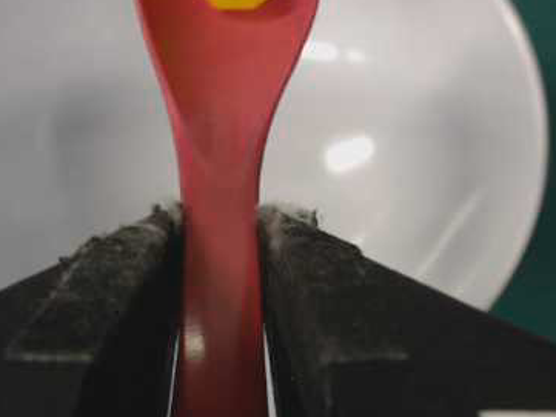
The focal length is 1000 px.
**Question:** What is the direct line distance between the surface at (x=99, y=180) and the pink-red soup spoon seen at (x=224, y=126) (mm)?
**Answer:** 131

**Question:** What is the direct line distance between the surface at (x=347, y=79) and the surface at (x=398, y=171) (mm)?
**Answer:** 34

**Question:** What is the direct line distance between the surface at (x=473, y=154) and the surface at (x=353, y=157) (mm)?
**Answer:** 41

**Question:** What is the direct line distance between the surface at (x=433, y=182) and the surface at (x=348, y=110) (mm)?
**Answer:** 38

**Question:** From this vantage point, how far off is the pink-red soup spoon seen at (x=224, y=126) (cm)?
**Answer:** 16.7

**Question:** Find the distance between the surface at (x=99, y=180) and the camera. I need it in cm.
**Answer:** 29.1

